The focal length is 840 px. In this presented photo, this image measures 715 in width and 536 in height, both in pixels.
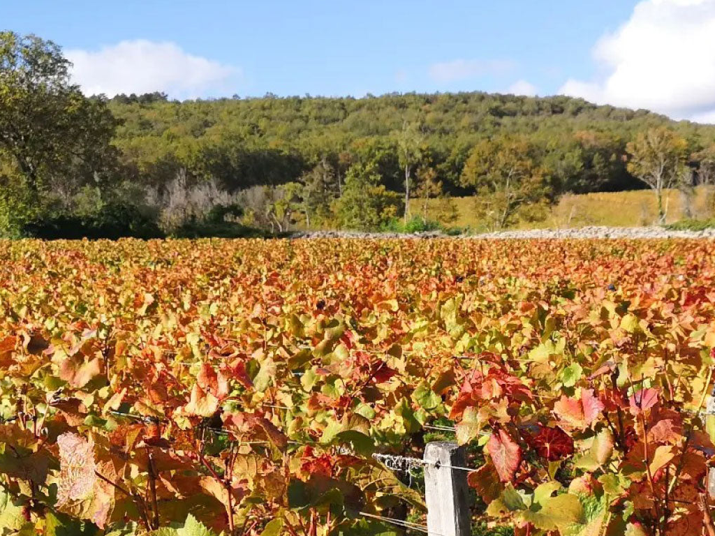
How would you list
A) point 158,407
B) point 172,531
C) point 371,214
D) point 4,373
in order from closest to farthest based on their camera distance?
point 172,531 < point 158,407 < point 4,373 < point 371,214

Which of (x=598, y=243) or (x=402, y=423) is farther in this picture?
(x=598, y=243)

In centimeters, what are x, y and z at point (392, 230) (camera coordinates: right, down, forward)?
(164, -171, 3828)

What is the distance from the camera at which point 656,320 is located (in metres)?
2.86

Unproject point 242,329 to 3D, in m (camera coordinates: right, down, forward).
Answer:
(-0.45, 0.24, 3.41)

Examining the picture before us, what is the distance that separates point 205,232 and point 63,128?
6.60 meters

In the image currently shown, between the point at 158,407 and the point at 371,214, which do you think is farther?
the point at 371,214

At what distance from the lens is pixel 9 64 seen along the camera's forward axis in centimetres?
3176

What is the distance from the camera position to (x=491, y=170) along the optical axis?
56173 millimetres

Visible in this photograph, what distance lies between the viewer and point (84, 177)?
42208 millimetres

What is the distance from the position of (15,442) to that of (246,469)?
38 centimetres

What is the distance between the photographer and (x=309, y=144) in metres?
74.6

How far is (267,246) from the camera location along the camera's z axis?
15817mm

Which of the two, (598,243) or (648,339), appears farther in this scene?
(598,243)

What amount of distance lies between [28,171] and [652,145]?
38565mm

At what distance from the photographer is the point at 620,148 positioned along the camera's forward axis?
230ft

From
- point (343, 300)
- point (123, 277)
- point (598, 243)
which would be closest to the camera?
point (343, 300)

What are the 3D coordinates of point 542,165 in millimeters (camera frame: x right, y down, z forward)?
(13472, -7529, 59929)

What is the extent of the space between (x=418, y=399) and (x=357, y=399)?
0.60 feet

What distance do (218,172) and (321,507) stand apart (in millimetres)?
63677

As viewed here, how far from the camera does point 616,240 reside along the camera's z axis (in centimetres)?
1659

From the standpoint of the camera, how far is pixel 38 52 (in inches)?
1276

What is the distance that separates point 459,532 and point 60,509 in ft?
2.92
